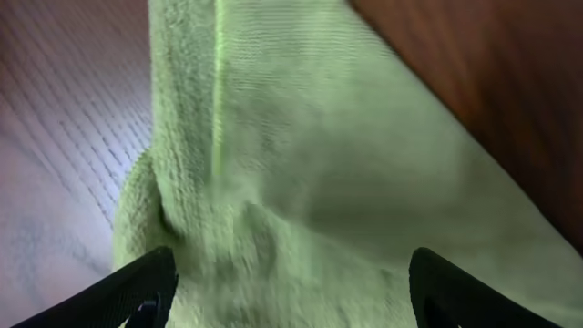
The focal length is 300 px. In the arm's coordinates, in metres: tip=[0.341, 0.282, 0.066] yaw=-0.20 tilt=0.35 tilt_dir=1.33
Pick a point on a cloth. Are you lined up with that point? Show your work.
Cloth: pixel (301, 173)
Spot straight below the gripper: (287, 212)
Offset right in the picture ≈ 0.008 m
Offset up in the picture ≈ 0.022 m
Picture right, in the arm's axes = (cos(yaw), sin(yaw)) = (cos(-0.20), sin(-0.20)) = (0.980, -0.199)
Picture up, in the arm's axes = (-sin(yaw), cos(yaw)) = (0.199, 0.980)
Move = offset right × picture right + offset up × picture up = 0.008 × (0.980, -0.199) + 0.022 × (0.199, 0.980) = (0.012, 0.020) m
Goal = tip + move = (0.341, 0.282) + (0.012, 0.020) = (0.353, 0.302) m
Distance to move = √(0.012² + 0.020²) = 0.023 m
Lined up (within 0.02 m)? 0.023 ≥ 0.02, so no
